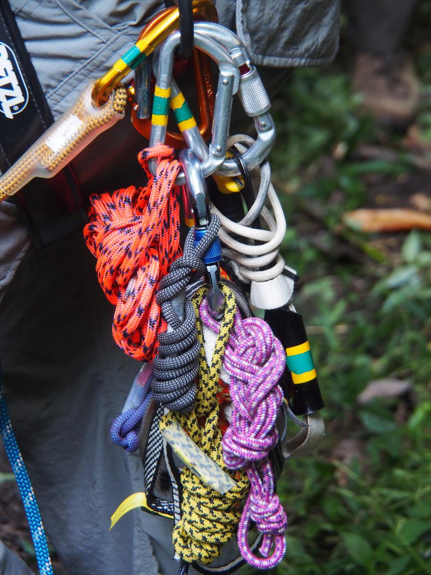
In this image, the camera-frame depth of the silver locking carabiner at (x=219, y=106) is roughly 661 mm.
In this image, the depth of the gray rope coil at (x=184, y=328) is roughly 645 mm.
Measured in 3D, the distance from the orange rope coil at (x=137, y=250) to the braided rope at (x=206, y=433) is 145 mm.
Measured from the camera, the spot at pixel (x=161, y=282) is 655 mm away.
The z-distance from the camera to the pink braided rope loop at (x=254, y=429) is 656 mm.
